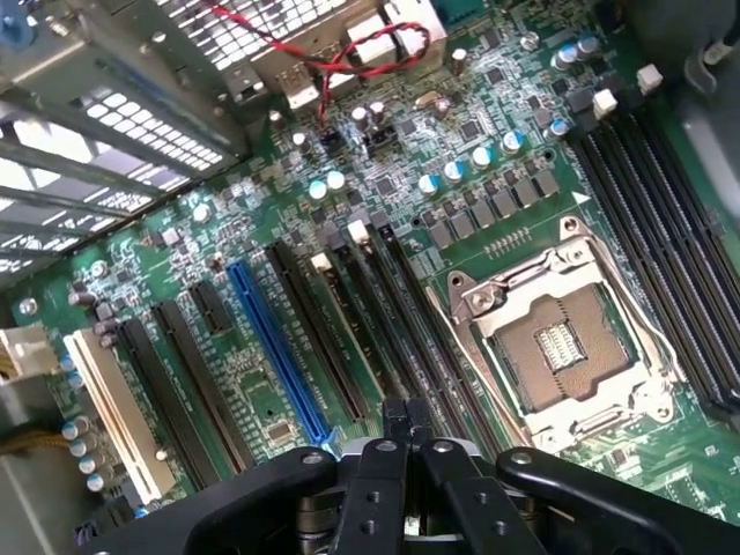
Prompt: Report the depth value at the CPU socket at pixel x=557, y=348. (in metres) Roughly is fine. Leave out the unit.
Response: 0.21

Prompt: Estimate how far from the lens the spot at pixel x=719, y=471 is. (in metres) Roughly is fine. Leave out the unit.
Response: 0.20

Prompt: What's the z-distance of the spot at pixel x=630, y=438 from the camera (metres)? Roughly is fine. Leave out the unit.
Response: 0.20

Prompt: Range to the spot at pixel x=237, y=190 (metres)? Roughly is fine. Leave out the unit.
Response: 0.22

